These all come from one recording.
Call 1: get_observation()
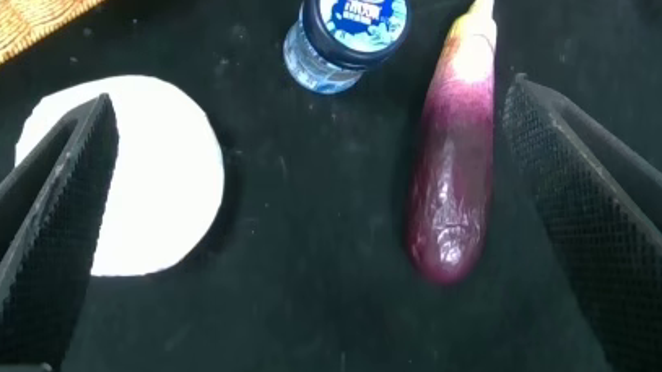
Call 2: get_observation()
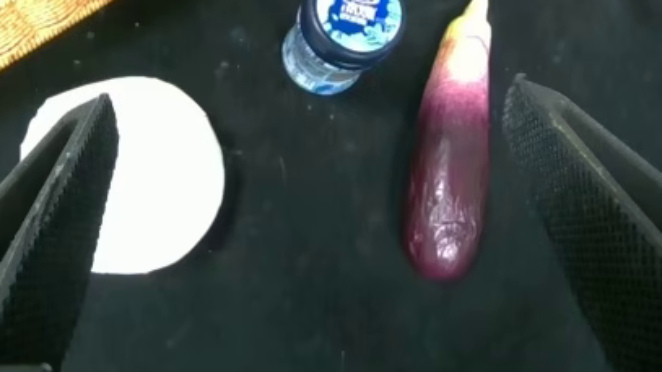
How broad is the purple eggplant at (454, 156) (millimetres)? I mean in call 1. Roughly 36 millimeters.
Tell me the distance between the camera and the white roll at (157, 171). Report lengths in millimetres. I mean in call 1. The camera is 269 millimeters from the white roll at (157, 171).
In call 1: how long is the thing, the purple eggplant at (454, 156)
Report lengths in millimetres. Maybe 161 millimeters.
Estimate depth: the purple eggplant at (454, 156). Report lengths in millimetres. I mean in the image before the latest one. 269 millimeters from the camera.
